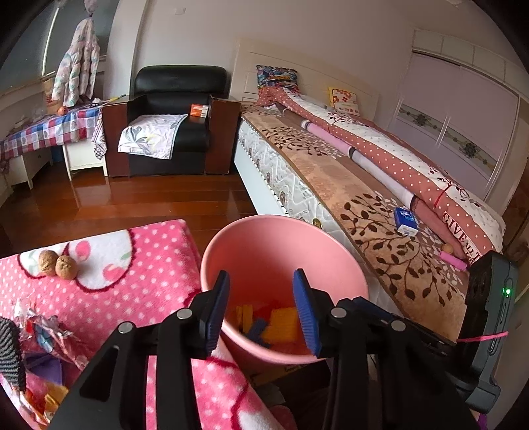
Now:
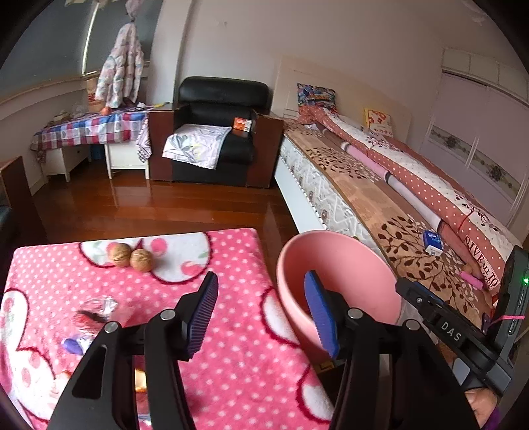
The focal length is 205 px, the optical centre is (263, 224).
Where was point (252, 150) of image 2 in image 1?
[208, 136]
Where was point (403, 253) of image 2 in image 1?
[371, 235]
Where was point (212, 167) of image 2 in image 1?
[168, 157]
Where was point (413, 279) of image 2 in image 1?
[385, 264]
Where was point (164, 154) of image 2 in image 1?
[119, 149]
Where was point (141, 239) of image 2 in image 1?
[68, 243]
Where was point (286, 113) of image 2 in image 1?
[245, 97]
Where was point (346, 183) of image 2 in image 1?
[304, 160]
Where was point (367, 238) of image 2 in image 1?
[328, 220]
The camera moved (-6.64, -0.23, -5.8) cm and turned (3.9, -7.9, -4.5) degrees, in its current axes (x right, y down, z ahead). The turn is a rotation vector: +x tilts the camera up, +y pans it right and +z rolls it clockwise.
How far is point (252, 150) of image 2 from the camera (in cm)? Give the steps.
In image 1: (208, 136)
Lens distortion: too large to triangulate
Estimated depth ≈ 133.5 cm
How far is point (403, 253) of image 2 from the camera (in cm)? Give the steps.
In image 1: (371, 235)
Lens distortion: too large to triangulate
Estimated depth ≈ 42.6 cm
